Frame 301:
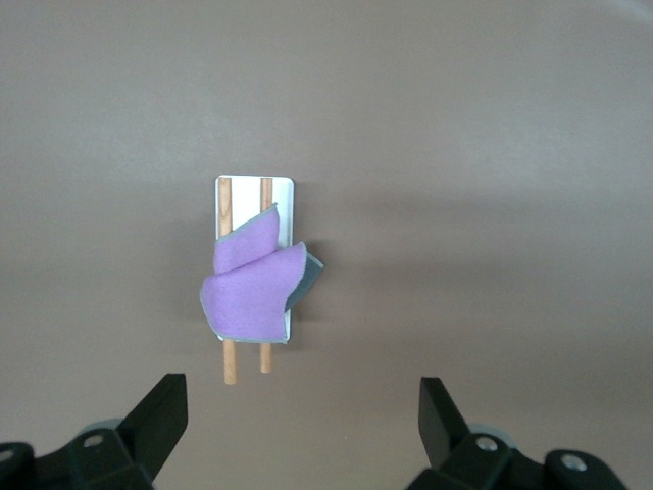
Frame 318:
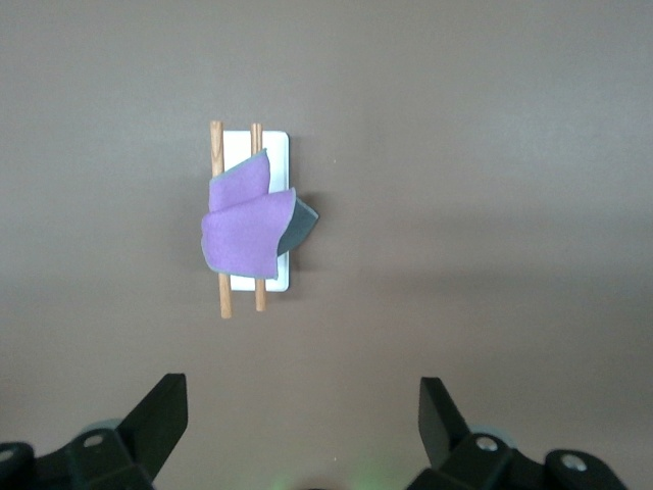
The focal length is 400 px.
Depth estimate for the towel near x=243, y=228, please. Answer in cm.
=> 48.1 cm
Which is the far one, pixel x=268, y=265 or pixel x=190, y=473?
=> pixel x=190, y=473
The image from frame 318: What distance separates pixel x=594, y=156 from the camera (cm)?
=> 56.8 cm
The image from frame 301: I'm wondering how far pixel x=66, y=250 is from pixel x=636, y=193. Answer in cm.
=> 82.1 cm
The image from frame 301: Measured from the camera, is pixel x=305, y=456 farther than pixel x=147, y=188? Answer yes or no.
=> yes
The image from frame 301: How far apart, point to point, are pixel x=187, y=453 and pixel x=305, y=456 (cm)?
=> 18.7 cm
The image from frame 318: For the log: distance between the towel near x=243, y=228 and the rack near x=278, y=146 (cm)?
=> 15.7 cm
